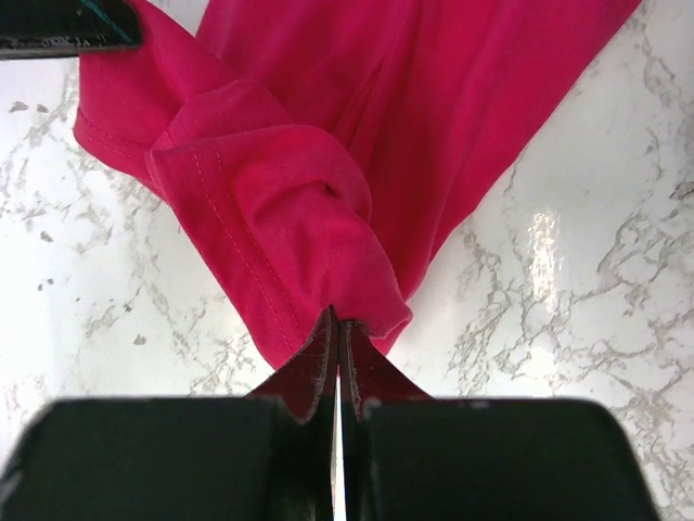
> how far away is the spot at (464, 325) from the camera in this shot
approx. 239 millimetres
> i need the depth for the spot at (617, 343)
approx. 219 millimetres
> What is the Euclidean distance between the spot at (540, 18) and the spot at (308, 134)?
approx. 123 millimetres
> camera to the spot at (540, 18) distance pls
approx. 188 millimetres
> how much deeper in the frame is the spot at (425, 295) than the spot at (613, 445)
approx. 211 millimetres
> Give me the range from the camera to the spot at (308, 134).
approx. 153 millimetres
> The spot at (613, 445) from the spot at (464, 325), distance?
approx. 214 millimetres
